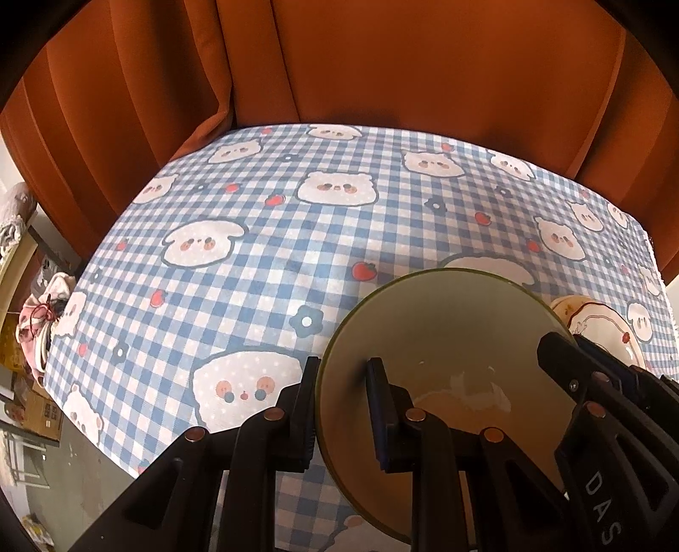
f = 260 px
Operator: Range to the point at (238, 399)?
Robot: I'd estimate 187 millimetres.
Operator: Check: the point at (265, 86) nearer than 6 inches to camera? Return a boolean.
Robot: false
